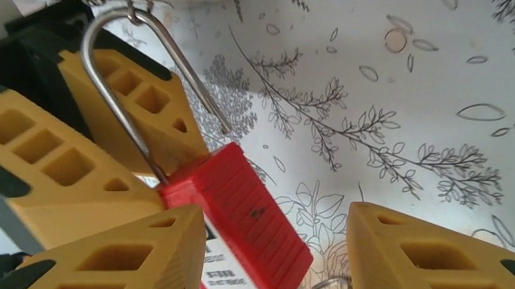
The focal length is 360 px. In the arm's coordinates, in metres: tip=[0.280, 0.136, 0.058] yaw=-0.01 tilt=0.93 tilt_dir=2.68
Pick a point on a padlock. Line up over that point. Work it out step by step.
Padlock: pixel (257, 259)
Spot straight below the gripper: (376, 182)
Gap right in the image ≈ -0.006 m
Gap up in the image ≈ -0.013 m
Image right, in the arm's axes = (cos(yaw), sin(yaw)) = (cos(-0.01), sin(-0.01)) = (1.000, -0.010)
Image up, in the arm's axes = (-sin(yaw), cos(yaw)) = (0.010, 1.000)
Move = gap right × image right + gap up × image up = -0.006 × (1.000, -0.010) + (-0.013) × (0.010, 1.000) = (-0.006, -0.013) m
Target = tip + move = (0.280, 0.136) + (-0.006, -0.013) = (0.274, 0.123) m
Distance to move = √((-0.006)² + (-0.013)²) = 0.014 m
Already lined up (within 0.02 m)? 0.014 < 0.02, so yes
